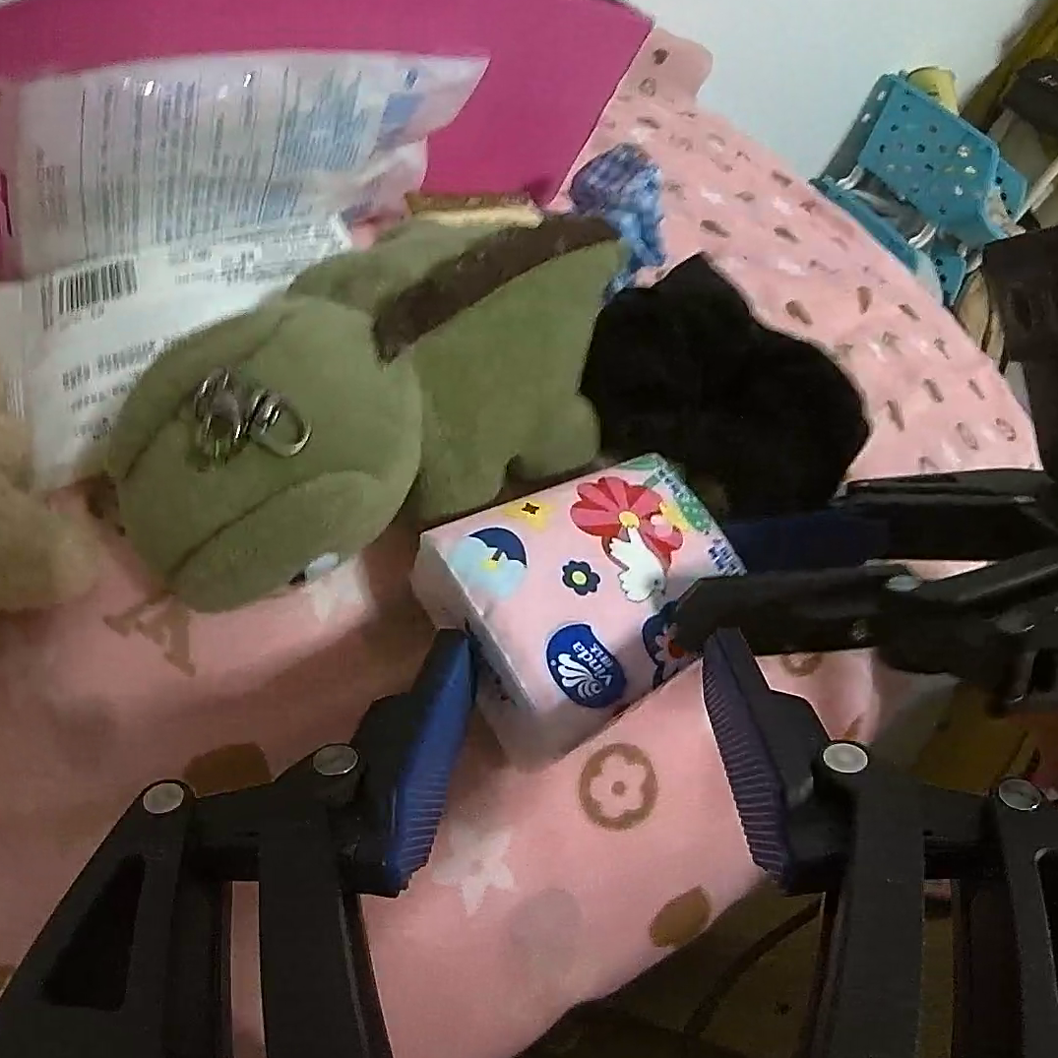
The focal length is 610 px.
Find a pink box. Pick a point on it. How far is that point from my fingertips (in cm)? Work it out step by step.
Where the fingertips would meet: pixel (590, 644), depth ≈ 13.1 cm
Pink box: pixel (565, 580), depth ≈ 12.7 cm
Ahead = object depth - fingertip depth = 12.7 - 13.1 = -0.4 cm
Right of the fingertips ≈ -0.5 cm
Down from the fingertips ≈ -1.5 cm
Total distance = sqrt(ahead^2 + right^2 + down^2) = sqrt((-0.4)^2 + (-0.5)^2 + (-1.5)^2) = 1.6 cm
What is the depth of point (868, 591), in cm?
11.5
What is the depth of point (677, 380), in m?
0.177
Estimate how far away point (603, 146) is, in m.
0.340
